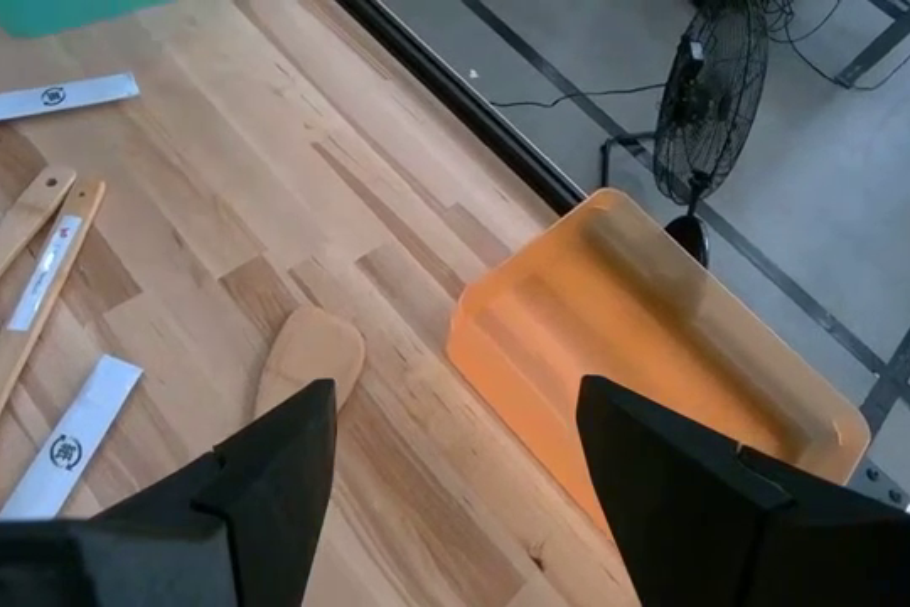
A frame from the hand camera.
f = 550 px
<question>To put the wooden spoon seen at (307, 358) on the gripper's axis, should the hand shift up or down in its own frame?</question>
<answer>down</answer>
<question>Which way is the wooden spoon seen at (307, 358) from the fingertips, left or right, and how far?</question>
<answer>86 millimetres to the left</answer>
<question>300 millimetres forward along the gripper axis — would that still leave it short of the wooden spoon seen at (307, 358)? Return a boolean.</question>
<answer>false</answer>
